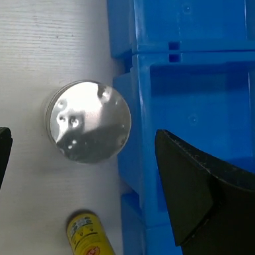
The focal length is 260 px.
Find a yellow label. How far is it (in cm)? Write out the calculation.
Pixel: (90, 244)
Endpoints: (71, 248), (105, 233)
Span in pixels = sqrt((105 - 71)**2 + (248 - 233)**2) = 37 px
Real span ~ 3.9 cm
Distance = focal length * real span / span in pixels = 260 * 3.9 / 37 = 27.4 cm
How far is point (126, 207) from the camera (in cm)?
31.5
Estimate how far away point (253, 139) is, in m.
0.373
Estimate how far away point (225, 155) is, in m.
0.367
